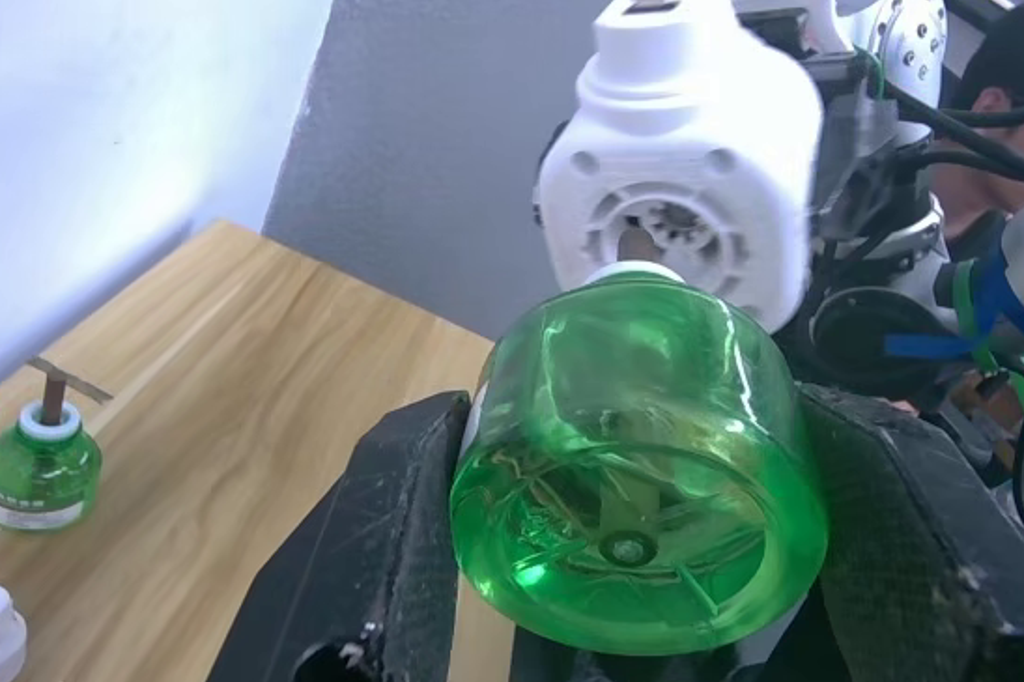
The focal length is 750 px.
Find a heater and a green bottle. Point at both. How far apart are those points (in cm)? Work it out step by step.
Heater: pixel (694, 184), depth: about 12.7 cm
Green bottle: pixel (630, 462), depth: about 8.0 cm
Difference in the image plane: about 4.3 cm
Depth difference = 12.7 - 8.0 = 4.7 cm
Total distance = sqrt(difference in the image plane^2 + depth difference^2) = sqrt(4.3^2 + 4.7^2) = 6.4 cm
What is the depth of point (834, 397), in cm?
9.1
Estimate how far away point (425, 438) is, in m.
0.082
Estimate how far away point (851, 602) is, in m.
0.080
